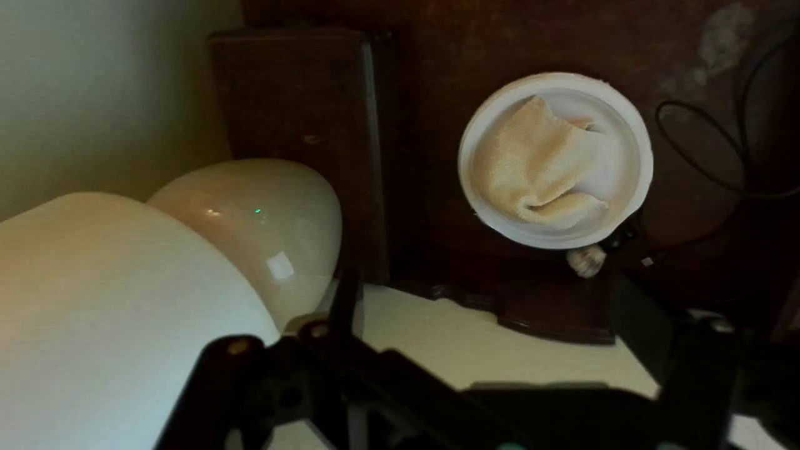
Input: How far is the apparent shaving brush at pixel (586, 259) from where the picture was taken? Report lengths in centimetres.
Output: It's 68.7cm away.
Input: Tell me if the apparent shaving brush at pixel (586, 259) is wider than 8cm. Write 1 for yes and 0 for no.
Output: 0
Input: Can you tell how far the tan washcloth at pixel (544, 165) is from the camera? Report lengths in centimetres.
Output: Around 62.0cm.
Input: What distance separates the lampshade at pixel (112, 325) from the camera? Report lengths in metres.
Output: 0.291m or so.
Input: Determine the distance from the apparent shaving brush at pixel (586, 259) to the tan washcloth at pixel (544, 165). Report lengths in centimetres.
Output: Roughly 17.0cm in a straight line.
